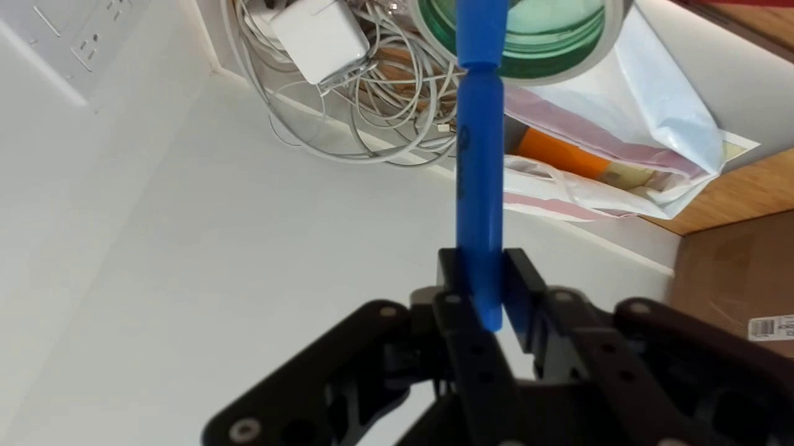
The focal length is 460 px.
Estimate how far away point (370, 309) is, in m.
0.120
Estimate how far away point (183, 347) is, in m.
0.504
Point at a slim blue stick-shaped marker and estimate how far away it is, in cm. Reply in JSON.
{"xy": [479, 168], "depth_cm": 15.7}
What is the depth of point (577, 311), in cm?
11.8
